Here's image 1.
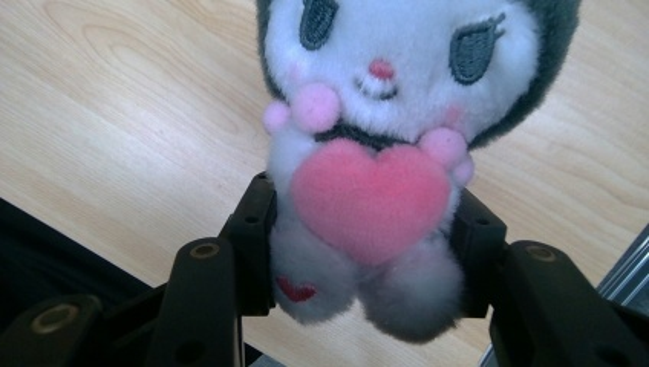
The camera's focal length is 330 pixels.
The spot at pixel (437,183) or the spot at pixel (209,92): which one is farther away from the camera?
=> the spot at pixel (209,92)
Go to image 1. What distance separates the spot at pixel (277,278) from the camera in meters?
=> roughly 0.082 m
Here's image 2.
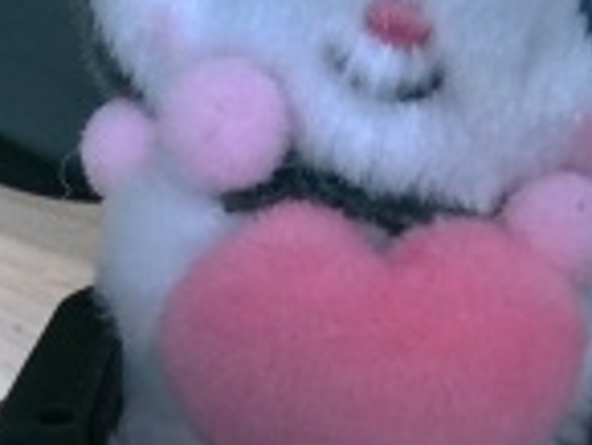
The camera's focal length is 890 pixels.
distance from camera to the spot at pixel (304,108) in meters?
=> roughly 0.076 m
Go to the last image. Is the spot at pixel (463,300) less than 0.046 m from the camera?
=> no
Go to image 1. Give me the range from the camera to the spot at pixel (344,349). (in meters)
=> roughly 0.252 m
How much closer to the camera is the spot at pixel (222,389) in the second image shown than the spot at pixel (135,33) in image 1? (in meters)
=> 0.147 m
